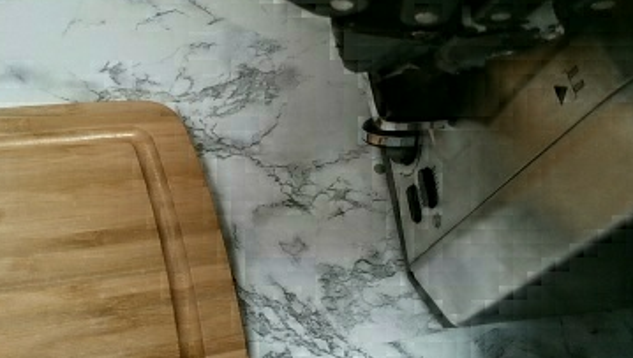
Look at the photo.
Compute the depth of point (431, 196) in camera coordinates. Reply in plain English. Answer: Along the camera's viewing axis, point (431, 196) is 21.1 cm out.
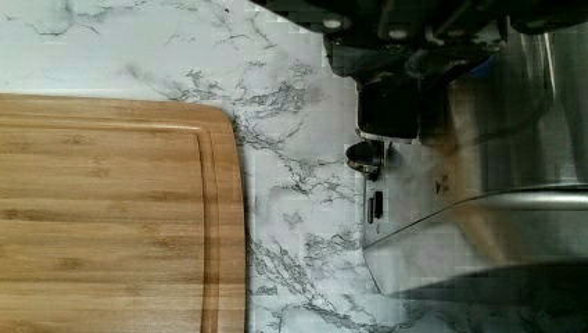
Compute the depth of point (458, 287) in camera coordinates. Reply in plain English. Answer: Along the camera's viewing axis, point (458, 287) is 29.6 cm out.
